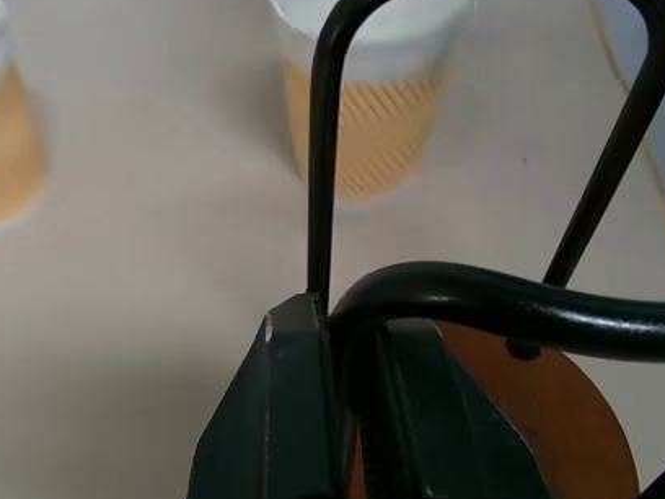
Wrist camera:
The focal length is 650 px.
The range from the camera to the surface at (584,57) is 345 millimeters.
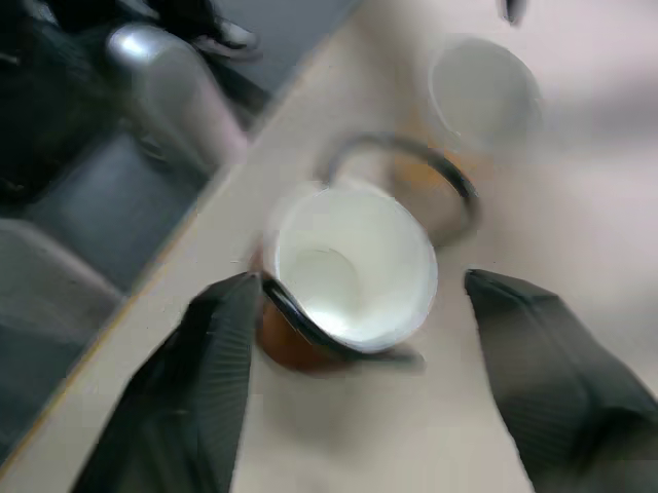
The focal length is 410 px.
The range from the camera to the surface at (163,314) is 240 millimeters.
